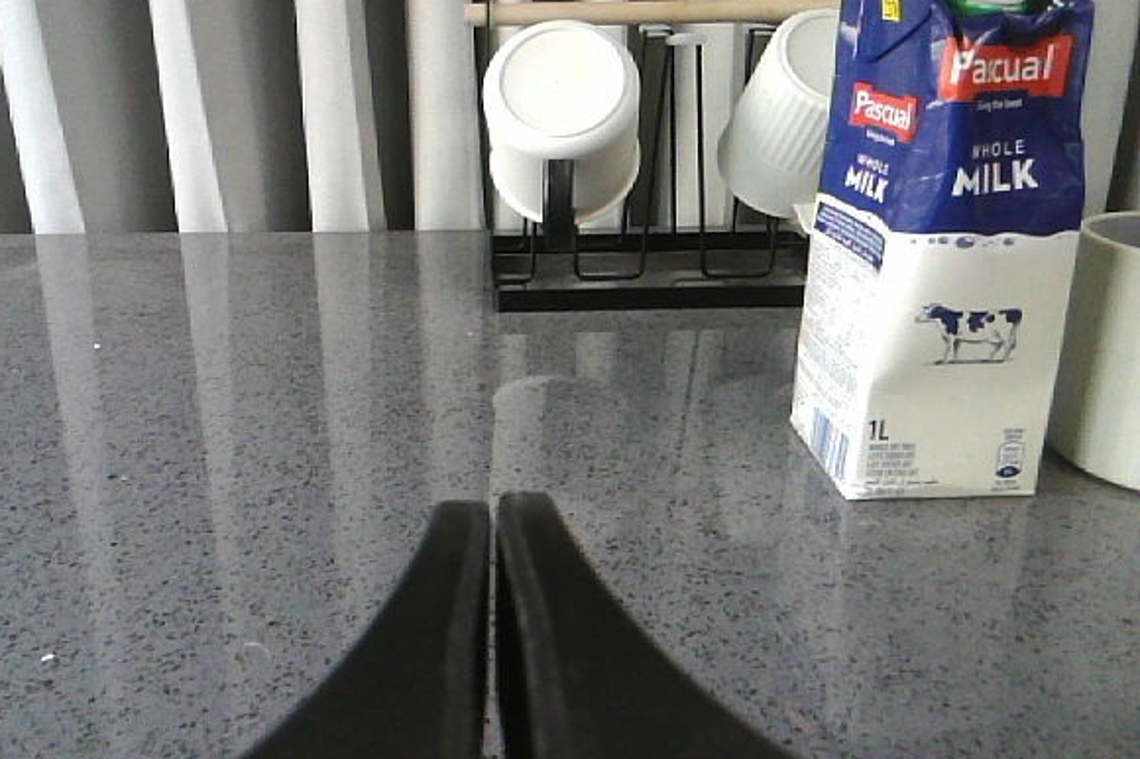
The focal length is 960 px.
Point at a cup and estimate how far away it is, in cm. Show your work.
Location: (1093, 423)
Edges: (1094, 217), (1094, 474)
Size in pixels = 474 - 217 = 257 px
Real size ≈ 10.6 cm
Distance from the camera = focal length · real size / size in pixels = 960 · 10.6 / 257 = 39.6 cm
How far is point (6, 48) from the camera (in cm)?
72.4
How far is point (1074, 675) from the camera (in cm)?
28.2
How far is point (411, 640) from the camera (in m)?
0.081
